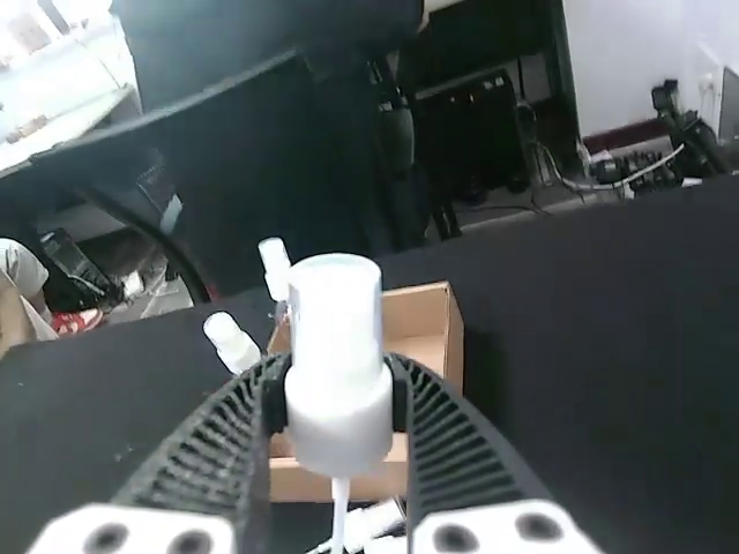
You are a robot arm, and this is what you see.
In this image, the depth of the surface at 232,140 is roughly 0.703 m.
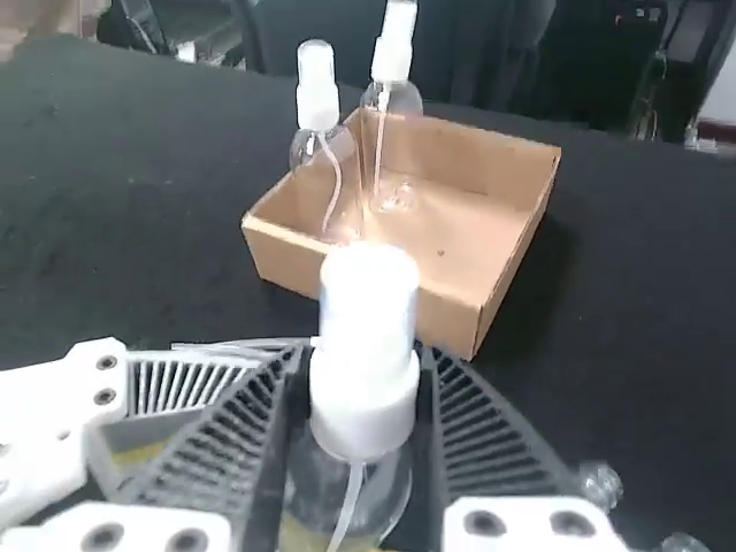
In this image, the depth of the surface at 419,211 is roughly 0.367 m.
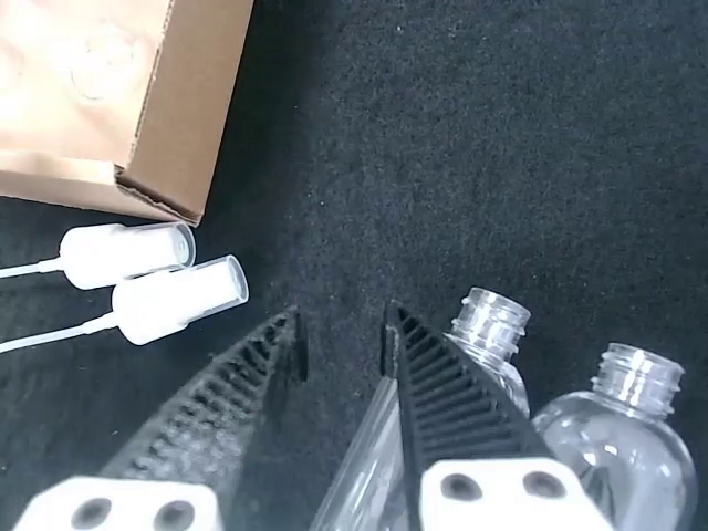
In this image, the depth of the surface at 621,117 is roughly 0.204 m.
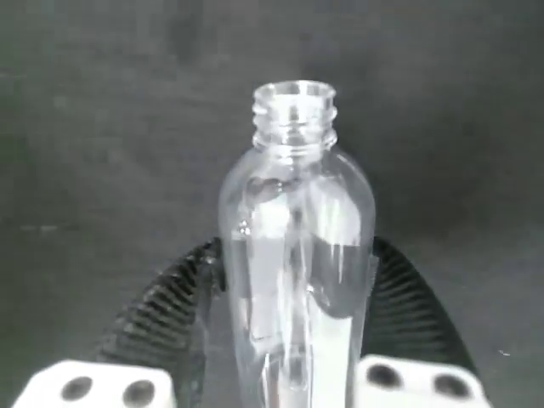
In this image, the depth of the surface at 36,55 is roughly 0.110 m.
